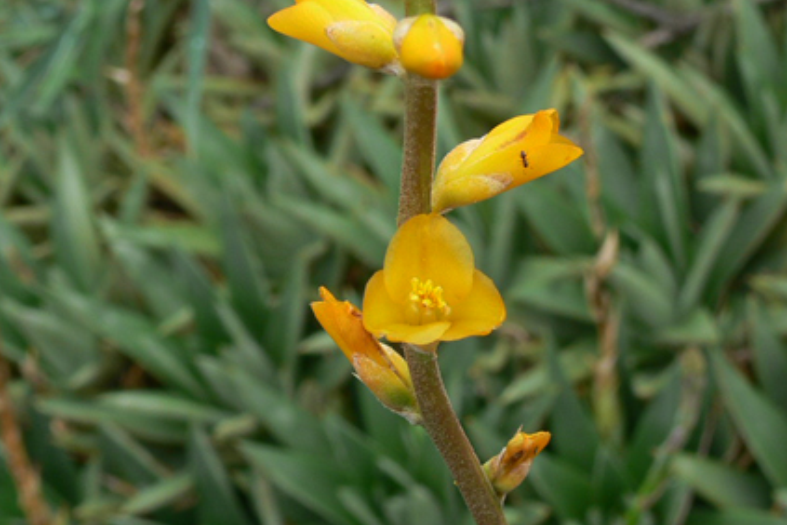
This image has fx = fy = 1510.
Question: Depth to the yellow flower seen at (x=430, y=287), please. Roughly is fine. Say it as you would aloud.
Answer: Seventeen centimetres

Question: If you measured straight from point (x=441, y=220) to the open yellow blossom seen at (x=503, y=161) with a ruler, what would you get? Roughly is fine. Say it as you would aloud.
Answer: One centimetre

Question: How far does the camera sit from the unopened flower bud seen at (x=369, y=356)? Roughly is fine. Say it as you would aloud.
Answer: Seventeen centimetres

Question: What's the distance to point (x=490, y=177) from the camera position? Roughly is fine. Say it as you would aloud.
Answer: Sixteen centimetres

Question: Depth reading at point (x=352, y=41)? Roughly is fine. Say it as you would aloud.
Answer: Sixteen centimetres

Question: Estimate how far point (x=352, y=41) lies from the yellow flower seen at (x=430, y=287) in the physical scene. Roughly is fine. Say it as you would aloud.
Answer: Three centimetres

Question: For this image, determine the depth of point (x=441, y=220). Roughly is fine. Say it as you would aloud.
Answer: Seventeen centimetres

